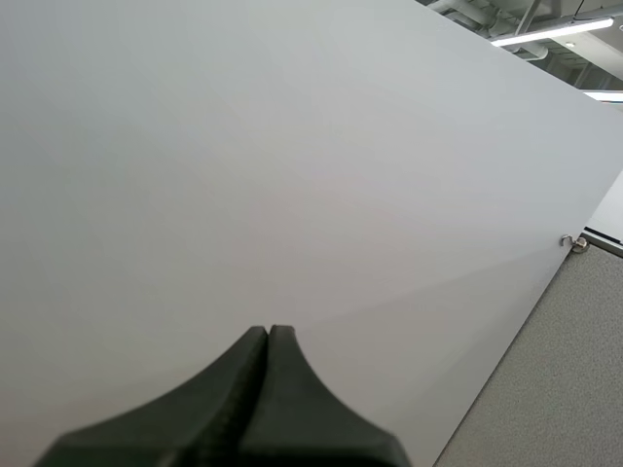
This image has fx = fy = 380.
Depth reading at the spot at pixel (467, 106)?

412 mm.

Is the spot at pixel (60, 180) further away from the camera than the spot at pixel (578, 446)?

No.

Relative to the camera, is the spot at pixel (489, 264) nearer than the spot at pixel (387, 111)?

No.

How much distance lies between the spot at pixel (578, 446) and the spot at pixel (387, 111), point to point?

443 mm.

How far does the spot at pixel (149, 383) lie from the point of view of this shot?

459 mm.

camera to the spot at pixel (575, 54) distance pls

3675 mm.

